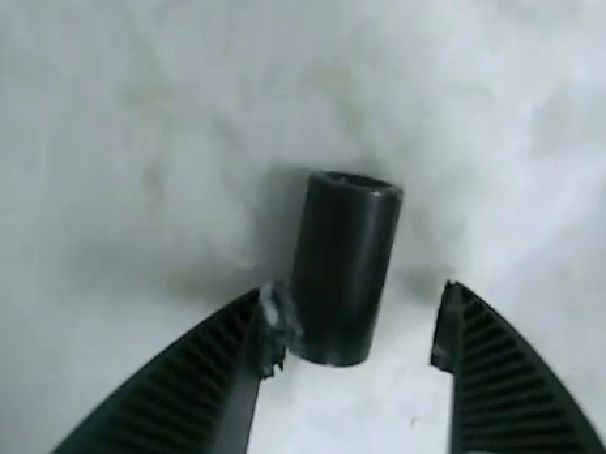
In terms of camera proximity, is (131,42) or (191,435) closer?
(191,435)

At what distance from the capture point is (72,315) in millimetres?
123

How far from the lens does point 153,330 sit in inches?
4.94

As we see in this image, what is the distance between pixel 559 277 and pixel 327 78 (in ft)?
0.222

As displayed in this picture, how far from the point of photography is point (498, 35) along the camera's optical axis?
0.390 feet

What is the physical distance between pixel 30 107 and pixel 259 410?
3.09 inches

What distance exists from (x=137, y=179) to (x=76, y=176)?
0.012 meters

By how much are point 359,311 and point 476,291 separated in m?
0.030

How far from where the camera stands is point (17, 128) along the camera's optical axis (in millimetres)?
115

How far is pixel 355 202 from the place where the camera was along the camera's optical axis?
4.57 inches

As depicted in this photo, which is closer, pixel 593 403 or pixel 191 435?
pixel 191 435

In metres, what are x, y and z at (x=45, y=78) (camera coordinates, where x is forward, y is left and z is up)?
(0.114, 0.049, 0.028)

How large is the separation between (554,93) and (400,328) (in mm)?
60

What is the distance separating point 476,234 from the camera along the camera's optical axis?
12.7cm

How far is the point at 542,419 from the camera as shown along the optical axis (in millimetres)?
91

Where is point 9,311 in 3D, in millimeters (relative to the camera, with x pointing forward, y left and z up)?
(122, 59, -17)

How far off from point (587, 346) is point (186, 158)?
0.099 metres

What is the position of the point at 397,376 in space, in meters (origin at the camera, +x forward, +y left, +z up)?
(0.133, -0.021, -0.034)

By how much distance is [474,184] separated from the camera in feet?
0.408

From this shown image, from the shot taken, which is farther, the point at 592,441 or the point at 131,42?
the point at 131,42

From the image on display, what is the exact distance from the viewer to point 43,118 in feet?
0.377
